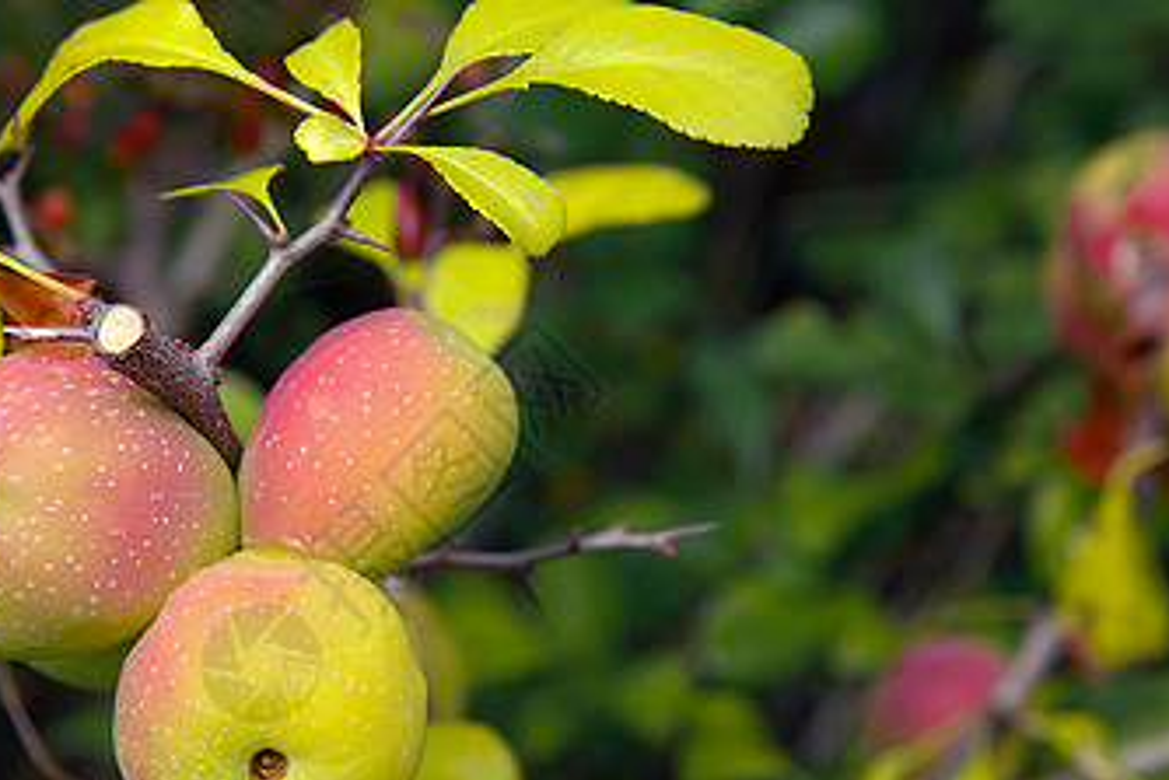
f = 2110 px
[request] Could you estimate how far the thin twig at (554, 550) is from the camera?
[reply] 31.4 centimetres
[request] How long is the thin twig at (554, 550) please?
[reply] 4.7 centimetres
